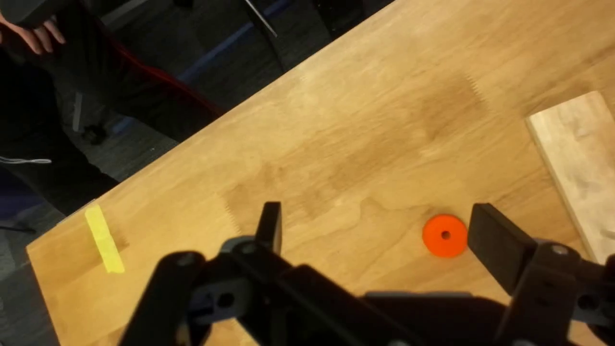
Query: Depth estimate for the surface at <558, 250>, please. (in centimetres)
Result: That's 11.4 centimetres.
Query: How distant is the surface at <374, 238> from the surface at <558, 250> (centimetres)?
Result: They're about 22.6 centimetres apart.
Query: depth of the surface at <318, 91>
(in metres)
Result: I'd say 0.360 metres.
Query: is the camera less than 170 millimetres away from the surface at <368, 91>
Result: No.
